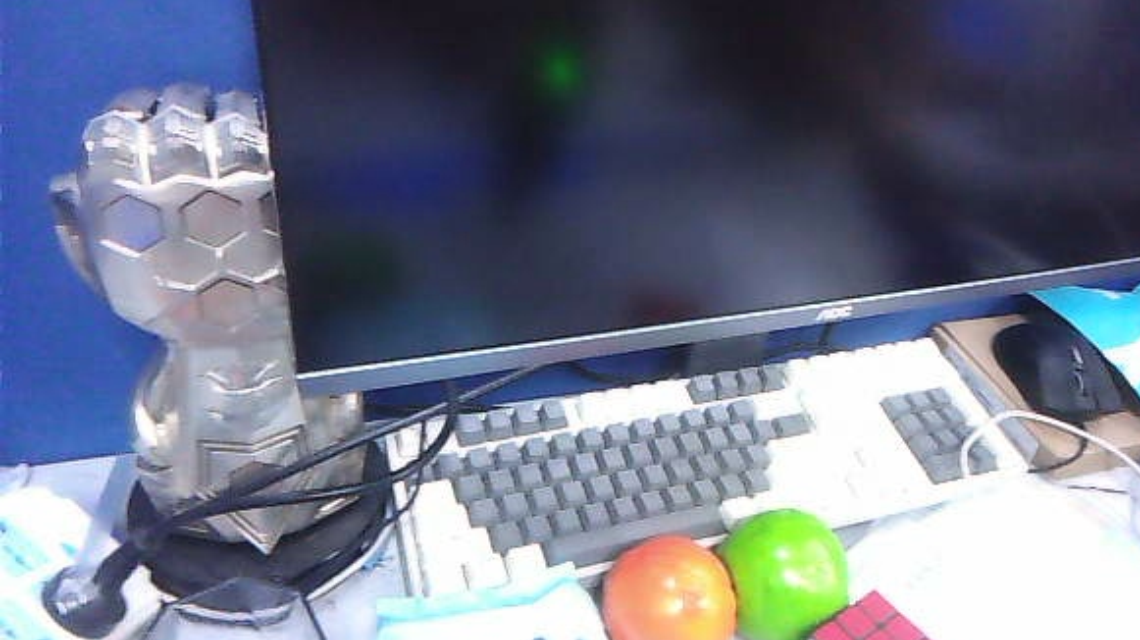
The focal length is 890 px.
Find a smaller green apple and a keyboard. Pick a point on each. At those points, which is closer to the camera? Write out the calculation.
Smaller green apple: at (785, 574), depth ~ 50.3 cm
Keyboard: at (687, 460), depth ~ 60.1 cm
Depths: 50.3 < 60.1
Closer to the camera: smaller green apple
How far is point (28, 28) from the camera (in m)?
0.430
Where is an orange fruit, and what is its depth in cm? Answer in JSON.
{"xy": [668, 607], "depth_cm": 48.0}
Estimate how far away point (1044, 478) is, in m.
0.693
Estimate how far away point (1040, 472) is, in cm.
69.5
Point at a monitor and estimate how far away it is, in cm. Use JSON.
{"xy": [746, 81], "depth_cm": 41.4}
